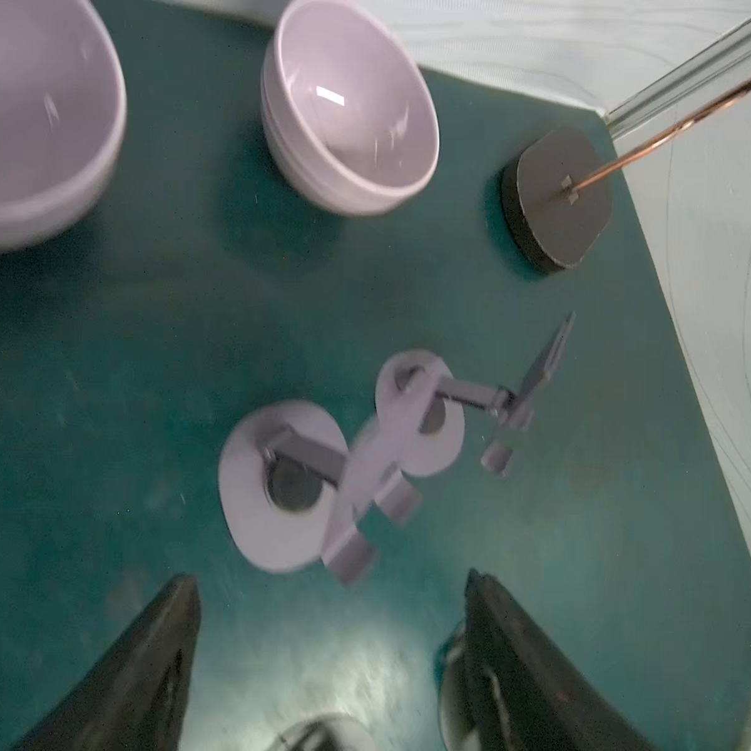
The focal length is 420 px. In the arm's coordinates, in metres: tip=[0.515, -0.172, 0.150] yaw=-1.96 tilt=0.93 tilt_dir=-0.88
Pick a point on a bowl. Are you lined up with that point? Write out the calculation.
Bowl: at (345, 97)
Going straight down, the gripper lands at: (188, 552)
Error right in the image: about 0.069 m
Error up in the image: about 0.274 m
Image right, in the arm's axes = (cos(yaw), sin(yaw)) = (cos(-1.96), sin(-1.96)) = (-0.379, -0.925)
Image up, in the arm's axes = (-sin(yaw), cos(yaw)) = (0.925, -0.379)
Move = error right * image right + error up * image up = 0.069 * (-0.379, -0.925) + 0.274 * (0.925, -0.379) = (0.227, -0.168) m
Target = tip + move = (0.515, -0.172) + (0.227, -0.168) = (0.742, -0.340) m
Distance to move = sqrt(0.227^2 + (-0.168)^2) = 0.282 m
Lined up (within 0.02 m)? 0.282 >= 0.02, so no
